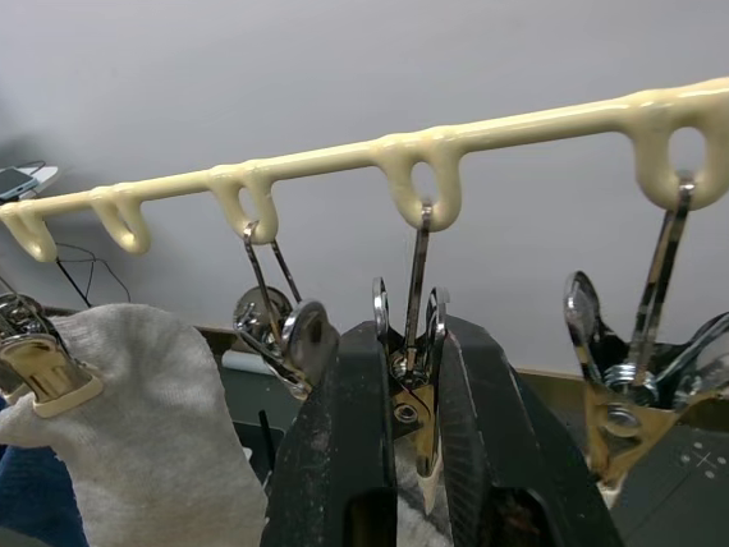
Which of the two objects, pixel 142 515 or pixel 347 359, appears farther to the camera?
pixel 142 515

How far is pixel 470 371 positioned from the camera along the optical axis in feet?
0.254

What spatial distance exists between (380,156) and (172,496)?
18.2cm

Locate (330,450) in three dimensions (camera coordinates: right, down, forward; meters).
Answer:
(-0.004, 0.023, 0.065)

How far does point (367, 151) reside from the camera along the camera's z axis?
10.5cm

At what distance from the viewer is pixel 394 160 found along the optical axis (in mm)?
103

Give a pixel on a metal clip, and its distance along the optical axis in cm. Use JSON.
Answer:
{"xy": [409, 372], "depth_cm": 10.5}

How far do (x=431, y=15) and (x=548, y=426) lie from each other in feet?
2.543

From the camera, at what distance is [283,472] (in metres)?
0.065

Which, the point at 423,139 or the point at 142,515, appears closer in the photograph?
the point at 423,139

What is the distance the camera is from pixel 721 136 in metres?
0.087

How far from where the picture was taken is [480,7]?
70.8 cm

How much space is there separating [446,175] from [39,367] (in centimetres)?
14.8

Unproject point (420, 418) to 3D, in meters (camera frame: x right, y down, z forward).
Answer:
(0.013, 0.032, 0.112)

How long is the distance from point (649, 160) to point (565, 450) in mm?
57

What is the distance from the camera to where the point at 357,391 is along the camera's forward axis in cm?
7.4

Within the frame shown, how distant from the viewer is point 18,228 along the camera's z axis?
0.164 metres
